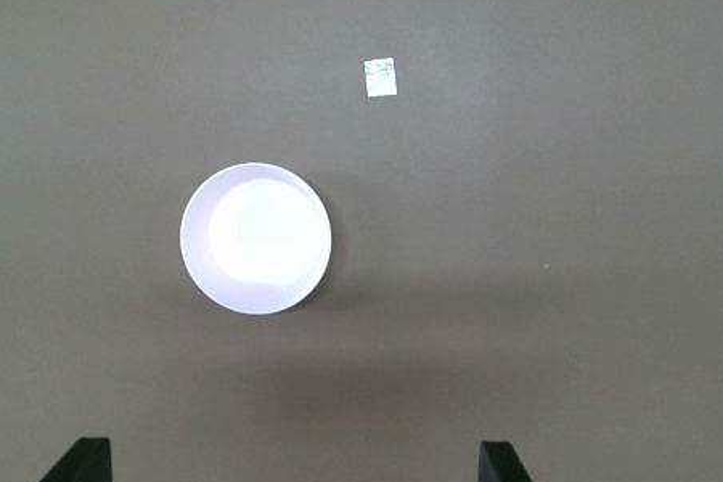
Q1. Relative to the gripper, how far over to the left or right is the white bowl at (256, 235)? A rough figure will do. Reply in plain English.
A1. 6 centimetres left, approximately.

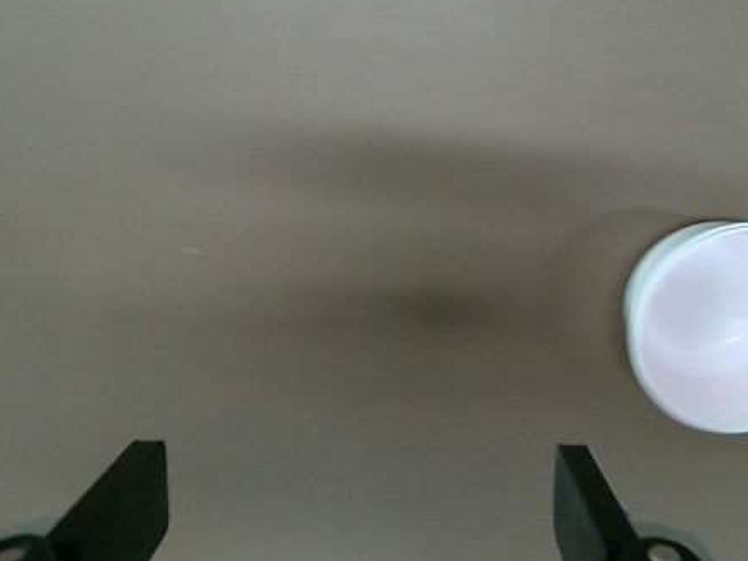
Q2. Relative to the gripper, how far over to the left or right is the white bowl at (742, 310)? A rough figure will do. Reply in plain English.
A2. 21 centimetres right, approximately.

